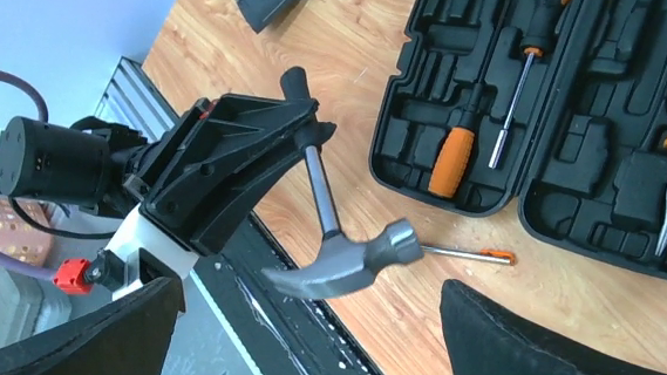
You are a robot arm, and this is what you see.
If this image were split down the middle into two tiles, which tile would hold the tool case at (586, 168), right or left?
Right
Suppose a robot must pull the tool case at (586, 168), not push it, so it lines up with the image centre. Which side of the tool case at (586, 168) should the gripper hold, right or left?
Left
